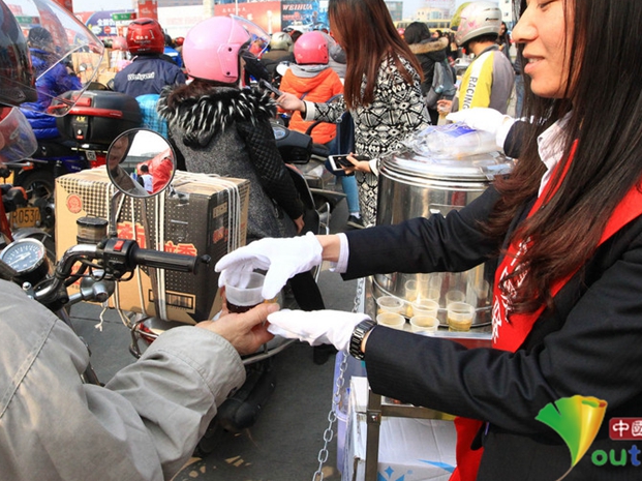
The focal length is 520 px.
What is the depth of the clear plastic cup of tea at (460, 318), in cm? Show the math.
Edges: (460, 301), (460, 331)
Real size ~ 11.3 cm
Apparent size = 331 - 301 = 30 px
Depth = focal length * real size / apparent size = 520 * 11.3 / 30 = 195.9 cm
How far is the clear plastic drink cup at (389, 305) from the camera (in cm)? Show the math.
Edges: (376, 301), (406, 307)
Real size ~ 11.9 cm
Apparent size = sqrt((406 - 376)**2 + (307 - 301)**2) = 31 px
Depth = focal length * real size / apparent size = 520 * 11.9 / 31 = 199.6 cm
